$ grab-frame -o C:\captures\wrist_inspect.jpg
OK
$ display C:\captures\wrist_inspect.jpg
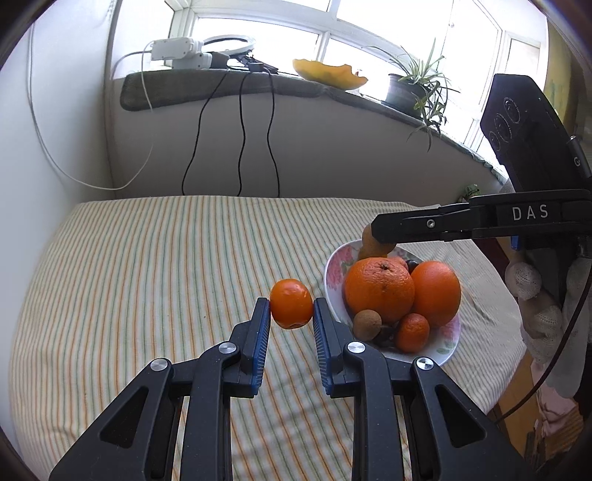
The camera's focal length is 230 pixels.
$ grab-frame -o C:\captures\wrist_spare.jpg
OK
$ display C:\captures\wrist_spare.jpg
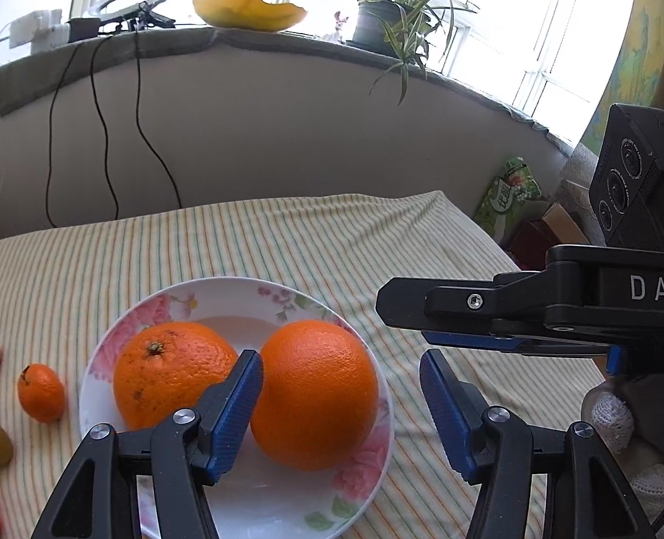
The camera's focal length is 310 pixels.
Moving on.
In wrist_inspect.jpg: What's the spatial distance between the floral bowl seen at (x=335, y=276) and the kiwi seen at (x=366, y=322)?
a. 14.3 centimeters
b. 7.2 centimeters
b
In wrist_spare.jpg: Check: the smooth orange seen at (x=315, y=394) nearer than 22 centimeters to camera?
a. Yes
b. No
a
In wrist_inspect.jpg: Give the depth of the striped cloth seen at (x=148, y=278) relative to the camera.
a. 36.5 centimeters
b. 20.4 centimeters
b
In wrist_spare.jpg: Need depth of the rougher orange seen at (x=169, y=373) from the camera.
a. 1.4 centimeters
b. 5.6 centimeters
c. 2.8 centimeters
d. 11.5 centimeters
d
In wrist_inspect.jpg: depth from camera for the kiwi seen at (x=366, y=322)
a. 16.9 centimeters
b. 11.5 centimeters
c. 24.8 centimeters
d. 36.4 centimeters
a
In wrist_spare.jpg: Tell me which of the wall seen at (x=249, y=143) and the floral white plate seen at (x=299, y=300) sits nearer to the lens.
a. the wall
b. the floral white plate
b
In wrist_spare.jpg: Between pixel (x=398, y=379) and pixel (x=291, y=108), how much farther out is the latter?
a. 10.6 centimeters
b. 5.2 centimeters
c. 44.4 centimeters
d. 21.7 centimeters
d
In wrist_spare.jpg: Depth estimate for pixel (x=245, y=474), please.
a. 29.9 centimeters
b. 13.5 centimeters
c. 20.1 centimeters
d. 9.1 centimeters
b
